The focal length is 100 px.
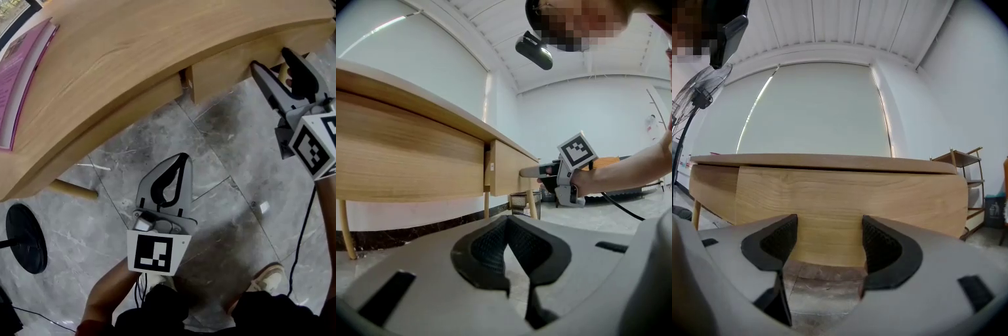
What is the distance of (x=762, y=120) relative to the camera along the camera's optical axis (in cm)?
89.9

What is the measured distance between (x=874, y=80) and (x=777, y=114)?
155.4cm

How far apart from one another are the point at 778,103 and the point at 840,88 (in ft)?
2.778

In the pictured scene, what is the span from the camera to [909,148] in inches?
30.99

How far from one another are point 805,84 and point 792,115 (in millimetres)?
608

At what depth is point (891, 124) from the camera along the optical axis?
3.391 ft

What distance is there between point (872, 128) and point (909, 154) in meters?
0.470

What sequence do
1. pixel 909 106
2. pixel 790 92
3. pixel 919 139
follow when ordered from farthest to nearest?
pixel 790 92 → pixel 909 106 → pixel 919 139

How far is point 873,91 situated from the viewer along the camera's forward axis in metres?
1.192

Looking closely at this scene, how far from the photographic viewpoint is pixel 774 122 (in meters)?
0.912

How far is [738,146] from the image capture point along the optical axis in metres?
0.801

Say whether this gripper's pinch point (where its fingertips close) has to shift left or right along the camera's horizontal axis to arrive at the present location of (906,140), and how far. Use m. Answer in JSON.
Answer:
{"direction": "right", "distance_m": 0.621}

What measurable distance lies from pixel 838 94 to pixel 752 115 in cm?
115.4

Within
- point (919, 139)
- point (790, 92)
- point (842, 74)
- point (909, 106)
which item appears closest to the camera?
point (919, 139)

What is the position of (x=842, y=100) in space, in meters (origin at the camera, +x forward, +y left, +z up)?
(1.077, -0.051, 0.834)

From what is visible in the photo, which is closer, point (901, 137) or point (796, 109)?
point (901, 137)

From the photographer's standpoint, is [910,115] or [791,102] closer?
[910,115]

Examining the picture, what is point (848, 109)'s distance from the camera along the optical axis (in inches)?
41.43

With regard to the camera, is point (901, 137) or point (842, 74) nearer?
point (901, 137)

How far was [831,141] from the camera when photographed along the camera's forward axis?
94.5 centimetres

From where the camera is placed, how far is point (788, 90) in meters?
1.033

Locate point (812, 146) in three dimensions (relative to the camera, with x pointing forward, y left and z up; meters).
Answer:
(0.910, 0.259, 0.206)

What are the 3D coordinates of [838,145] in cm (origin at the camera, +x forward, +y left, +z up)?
(94.3, 1.4, 21.3)

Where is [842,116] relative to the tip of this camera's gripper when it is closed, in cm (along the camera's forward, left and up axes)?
(91.6, -5.9, 62.0)

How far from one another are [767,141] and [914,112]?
65.01 inches

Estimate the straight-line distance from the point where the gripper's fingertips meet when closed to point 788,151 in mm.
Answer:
928
